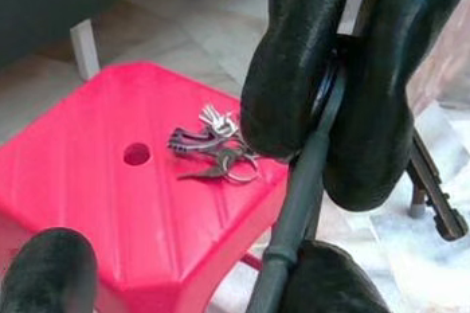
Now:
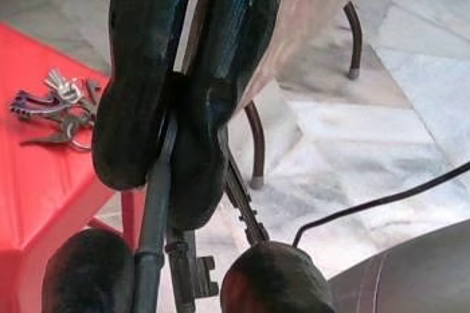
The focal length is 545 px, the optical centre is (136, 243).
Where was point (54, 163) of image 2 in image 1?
[210, 196]
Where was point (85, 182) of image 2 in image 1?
[241, 214]
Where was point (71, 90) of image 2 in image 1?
[226, 124]
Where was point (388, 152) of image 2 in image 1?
out of view
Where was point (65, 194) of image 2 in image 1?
[221, 227]
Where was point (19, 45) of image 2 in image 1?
[173, 83]
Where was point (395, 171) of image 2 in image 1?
out of view
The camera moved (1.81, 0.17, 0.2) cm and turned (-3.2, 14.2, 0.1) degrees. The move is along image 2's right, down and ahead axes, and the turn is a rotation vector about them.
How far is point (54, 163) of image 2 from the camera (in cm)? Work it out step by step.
Same point in image 1: (210, 196)
Lens distortion: small
With the camera's turn undone = (210, 196) rotated by (3.2, -14.2, -0.1) degrees = (74, 165)
Disparity in x = 74 - 54 = 20 px
Pixels from centre = 74 - 136 = -62 px
Depth = (focal length * move right - pixels from centre * move ahead) / disparity = (545 * 1.81 - (-62) * 0.2) / 20 = (986.45 - (-12.4)) / 20 = 998.85 / 20 = 49.9 cm
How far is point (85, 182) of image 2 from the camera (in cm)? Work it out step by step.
Same point in image 1: (241, 214)
Lens distortion: small
With the camera's turn undone = (241, 214) rotated by (3.2, -14.2, -0.1) degrees = (105, 184)
Disparity in x = 105 - 85 = 20 px
Pixels from centre = 105 - 136 = -31 px
Depth = (focal length * move right - pixels from centre * move ahead) / disparity = (545 * 1.81 - (-31) * 0.2) / 20 = (986.45 - (-6.2)) / 20 = 992.65 / 20 = 49.6 cm
